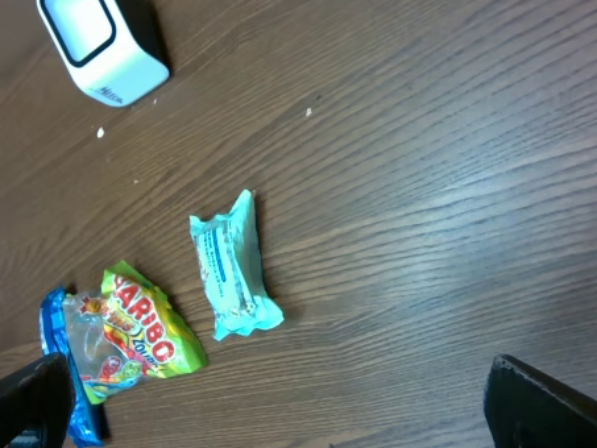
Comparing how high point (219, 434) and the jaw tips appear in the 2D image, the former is lower.
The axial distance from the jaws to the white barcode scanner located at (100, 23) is 38 centimetres.
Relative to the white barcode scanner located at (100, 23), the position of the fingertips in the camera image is lower.
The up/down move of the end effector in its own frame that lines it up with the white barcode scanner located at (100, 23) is 7 centimetres up.
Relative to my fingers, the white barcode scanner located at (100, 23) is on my left.
